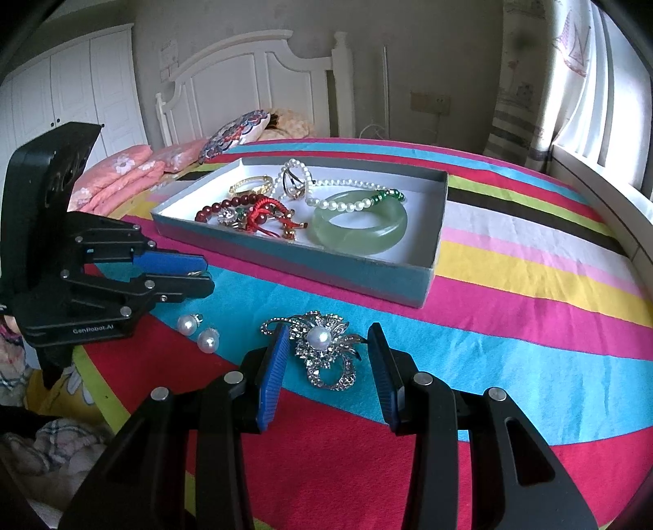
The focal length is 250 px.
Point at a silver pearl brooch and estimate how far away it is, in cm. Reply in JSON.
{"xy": [323, 347], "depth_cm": 11.5}
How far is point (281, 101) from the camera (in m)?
1.078
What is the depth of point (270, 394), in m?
0.078
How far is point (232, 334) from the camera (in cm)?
14.6
